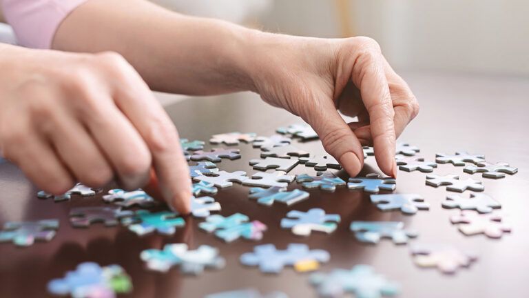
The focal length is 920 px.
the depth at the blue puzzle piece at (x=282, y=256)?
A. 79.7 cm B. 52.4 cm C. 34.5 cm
C
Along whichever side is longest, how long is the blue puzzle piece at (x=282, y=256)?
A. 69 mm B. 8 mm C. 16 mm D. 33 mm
D
